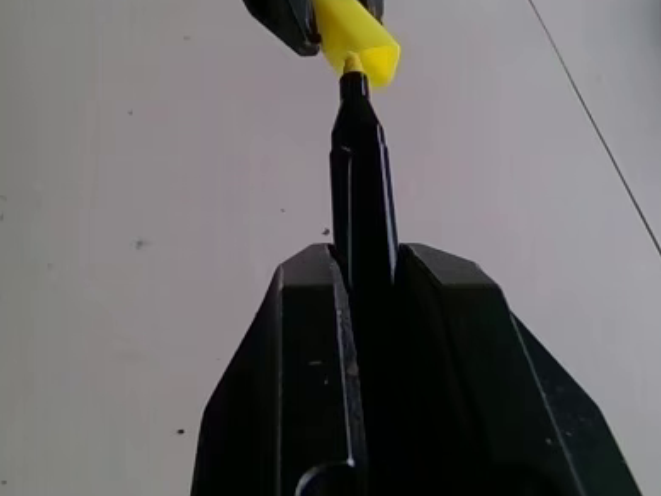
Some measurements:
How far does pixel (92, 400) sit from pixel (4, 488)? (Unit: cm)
3
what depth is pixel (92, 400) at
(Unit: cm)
19
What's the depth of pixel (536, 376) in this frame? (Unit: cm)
7
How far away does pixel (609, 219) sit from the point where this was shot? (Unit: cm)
29
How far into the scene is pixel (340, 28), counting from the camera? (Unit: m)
0.13
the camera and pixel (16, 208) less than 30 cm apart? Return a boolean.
True
